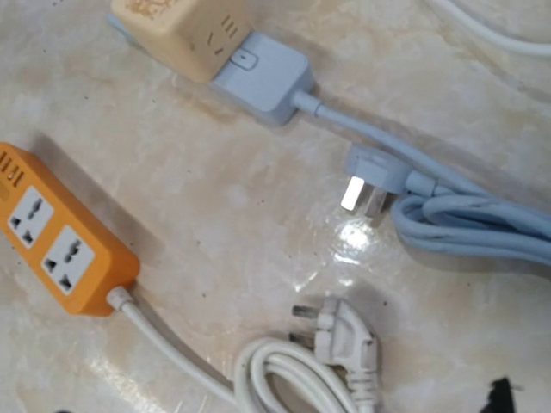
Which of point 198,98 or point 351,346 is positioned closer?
point 351,346

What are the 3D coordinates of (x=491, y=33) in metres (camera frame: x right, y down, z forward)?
(0.126, -0.099, 0.226)

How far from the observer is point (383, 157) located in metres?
0.22

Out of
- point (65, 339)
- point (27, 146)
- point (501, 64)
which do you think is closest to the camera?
point (501, 64)

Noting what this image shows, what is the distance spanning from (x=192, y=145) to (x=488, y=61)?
0.20 metres

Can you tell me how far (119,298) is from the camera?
262 mm

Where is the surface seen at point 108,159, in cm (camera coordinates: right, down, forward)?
(-12.0, -3.5, 31.1)

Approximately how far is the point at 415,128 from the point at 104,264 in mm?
202

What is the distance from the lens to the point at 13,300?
30.6 centimetres

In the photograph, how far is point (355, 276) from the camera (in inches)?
9.47

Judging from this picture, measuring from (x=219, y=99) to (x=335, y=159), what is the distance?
0.09 m

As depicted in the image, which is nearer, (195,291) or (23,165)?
(195,291)

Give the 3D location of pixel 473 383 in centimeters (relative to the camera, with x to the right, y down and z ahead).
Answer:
(10.6, 9.2, 20.8)

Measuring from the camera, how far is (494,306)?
0.21 m

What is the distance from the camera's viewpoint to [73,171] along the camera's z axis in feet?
1.04

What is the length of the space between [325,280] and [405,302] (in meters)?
0.05

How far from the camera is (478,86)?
247 millimetres

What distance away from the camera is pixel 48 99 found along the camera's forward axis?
349 mm

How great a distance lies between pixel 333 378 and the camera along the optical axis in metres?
0.22

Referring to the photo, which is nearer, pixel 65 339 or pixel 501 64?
pixel 501 64

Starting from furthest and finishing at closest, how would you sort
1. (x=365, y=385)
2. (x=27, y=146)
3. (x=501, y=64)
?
(x=27, y=146) → (x=501, y=64) → (x=365, y=385)

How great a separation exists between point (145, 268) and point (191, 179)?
2.59 inches

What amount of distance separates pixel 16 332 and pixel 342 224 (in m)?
0.25
